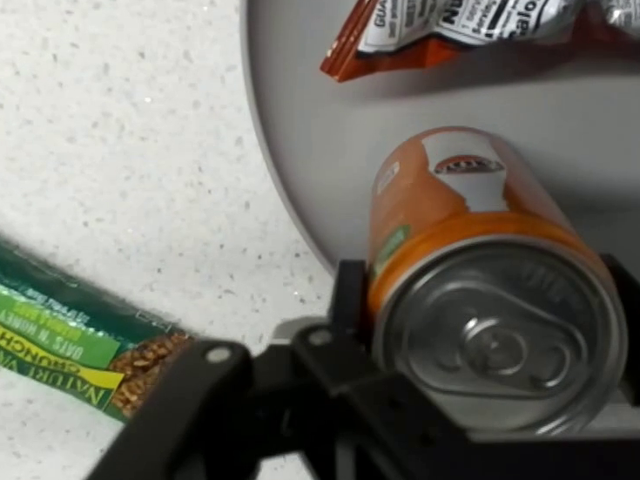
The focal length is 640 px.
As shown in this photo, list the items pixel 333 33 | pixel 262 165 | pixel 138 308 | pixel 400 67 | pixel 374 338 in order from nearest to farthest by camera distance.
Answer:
pixel 374 338, pixel 400 67, pixel 333 33, pixel 262 165, pixel 138 308

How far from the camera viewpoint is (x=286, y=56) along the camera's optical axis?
8.48 inches

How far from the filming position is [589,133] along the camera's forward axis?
21.8 cm

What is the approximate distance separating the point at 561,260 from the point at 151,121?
15.7 cm

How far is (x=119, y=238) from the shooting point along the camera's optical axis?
9.84 inches

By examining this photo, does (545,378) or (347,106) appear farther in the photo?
(347,106)

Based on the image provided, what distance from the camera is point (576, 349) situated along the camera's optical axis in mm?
137

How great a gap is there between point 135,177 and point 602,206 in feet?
0.563

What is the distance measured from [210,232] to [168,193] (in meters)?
0.021

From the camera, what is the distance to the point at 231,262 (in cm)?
24.9

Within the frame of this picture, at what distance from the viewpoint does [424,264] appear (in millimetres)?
137

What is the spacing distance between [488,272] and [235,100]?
0.126 m

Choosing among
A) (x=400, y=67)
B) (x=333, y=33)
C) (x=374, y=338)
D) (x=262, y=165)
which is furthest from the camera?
(x=262, y=165)

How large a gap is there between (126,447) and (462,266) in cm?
7.5

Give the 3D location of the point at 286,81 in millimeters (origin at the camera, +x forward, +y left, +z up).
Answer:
(218, 11, 54)

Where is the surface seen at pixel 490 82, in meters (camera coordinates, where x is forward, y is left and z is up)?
(0.215, -0.059, 0.054)

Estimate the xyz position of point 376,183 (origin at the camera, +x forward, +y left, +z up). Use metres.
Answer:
(0.216, -0.019, 0.019)

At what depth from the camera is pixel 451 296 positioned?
0.137m

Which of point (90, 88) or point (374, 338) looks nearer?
point (374, 338)

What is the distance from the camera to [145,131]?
0.235 m

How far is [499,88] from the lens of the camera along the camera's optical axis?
216 millimetres

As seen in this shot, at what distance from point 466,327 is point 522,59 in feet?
0.377

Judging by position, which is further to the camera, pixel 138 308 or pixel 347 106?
pixel 138 308
